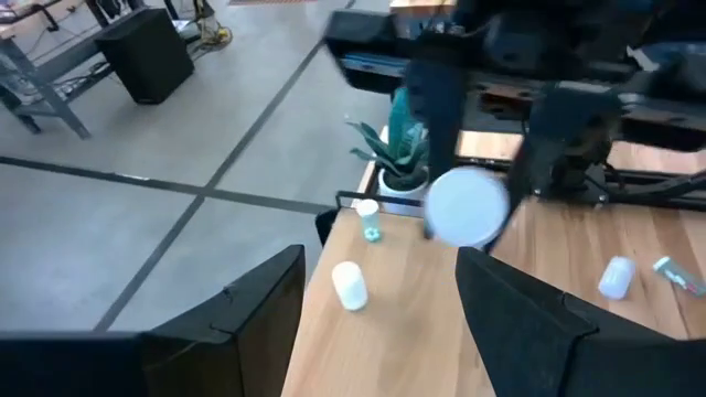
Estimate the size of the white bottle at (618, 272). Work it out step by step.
Physical size ≈ 6.8 cm
Edge pixels: (608, 298), (625, 257)
Size in pixels = √((625 − 608)² + (298 − 257)²) = 44 px
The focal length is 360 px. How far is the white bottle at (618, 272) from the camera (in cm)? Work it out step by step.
Depth = focal length × physical size / size in pixels = 360 × 6.8 / 44 = 55.6 cm
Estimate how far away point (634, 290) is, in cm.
53.7
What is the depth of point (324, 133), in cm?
239.7
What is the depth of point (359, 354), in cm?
39.2
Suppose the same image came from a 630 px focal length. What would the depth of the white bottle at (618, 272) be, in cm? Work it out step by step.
Depth = focal length × physical size / size in pixels = 630 × 6.8 / 44 = 97.4 cm
